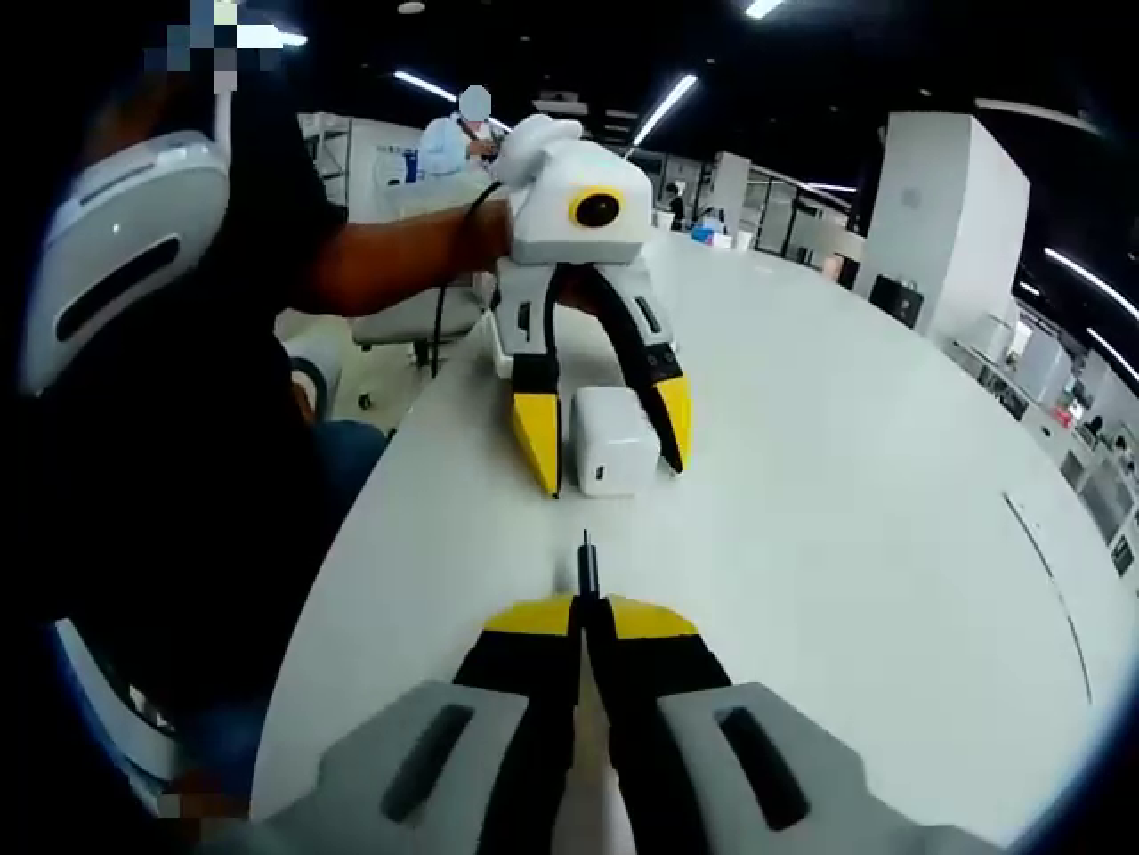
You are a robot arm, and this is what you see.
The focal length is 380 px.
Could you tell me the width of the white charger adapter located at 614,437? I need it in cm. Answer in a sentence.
The width across the white charger adapter located at 614,437 works out to 4.0 centimetres.
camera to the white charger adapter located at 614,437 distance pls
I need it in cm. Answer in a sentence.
The white charger adapter located at 614,437 is at a depth of 16.9 centimetres.
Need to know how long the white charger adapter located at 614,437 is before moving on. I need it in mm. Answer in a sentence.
In real life, the white charger adapter located at 614,437 is about 56 millimetres long.
